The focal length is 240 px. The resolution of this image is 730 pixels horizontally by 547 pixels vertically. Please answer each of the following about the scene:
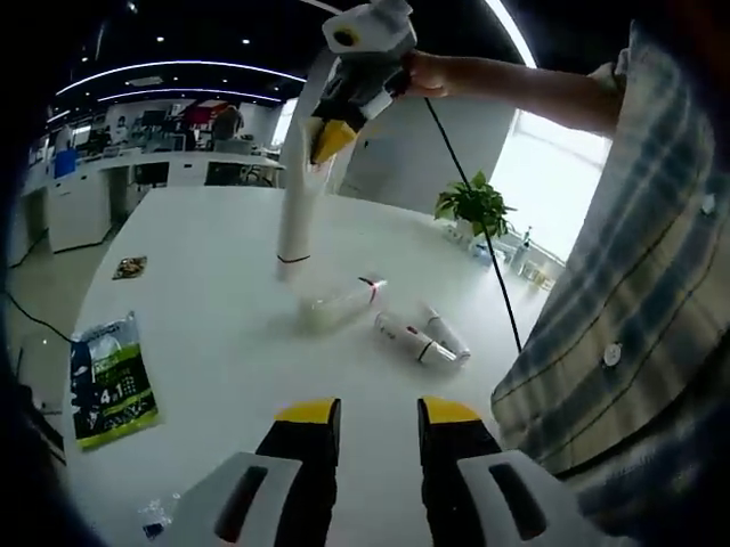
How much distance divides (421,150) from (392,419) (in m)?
3.122

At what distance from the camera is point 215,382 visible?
7.07 inches

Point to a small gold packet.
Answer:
(129, 267)

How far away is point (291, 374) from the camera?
22.7 cm

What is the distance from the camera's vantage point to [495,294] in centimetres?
66.1

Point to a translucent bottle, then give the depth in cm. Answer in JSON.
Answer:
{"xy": [337, 305], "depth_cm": 30.2}

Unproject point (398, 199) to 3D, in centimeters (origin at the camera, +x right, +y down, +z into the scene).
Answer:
(29.9, -115.9, 300.1)

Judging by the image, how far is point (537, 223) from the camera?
76.15 inches

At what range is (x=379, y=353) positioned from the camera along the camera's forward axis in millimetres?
298

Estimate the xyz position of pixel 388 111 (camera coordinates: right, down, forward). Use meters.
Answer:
(0.186, -2.626, 2.857)

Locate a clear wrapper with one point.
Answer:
(160, 513)

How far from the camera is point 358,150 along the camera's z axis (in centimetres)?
332.4

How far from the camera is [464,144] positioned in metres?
2.280

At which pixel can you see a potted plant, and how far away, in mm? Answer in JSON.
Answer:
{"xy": [480, 211], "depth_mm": 1020}

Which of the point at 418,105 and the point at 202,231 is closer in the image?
the point at 202,231

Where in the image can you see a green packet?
(110, 383)

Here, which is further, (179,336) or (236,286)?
(236,286)

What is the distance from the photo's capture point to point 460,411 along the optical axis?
8.6cm

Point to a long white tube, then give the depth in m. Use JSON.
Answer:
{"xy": [299, 193], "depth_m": 0.213}

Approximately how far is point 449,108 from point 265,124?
4.715 meters

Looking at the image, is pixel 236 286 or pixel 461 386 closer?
pixel 461 386

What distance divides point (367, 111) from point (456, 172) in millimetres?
2693

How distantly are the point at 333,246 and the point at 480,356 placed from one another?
397 millimetres
